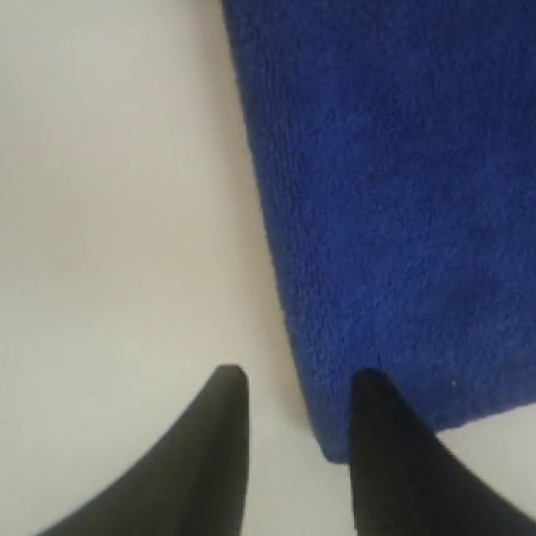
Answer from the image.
Do you need to move left to be aligned with the blue towel near 476,146? Return a boolean.
false
How far forward must the end effector still travel before its fingertips draw even with the blue towel near 476,146?
The forward offset of the blue towel near 476,146 from the gripper's fingertips along the gripper's pointing direction is 52 mm.
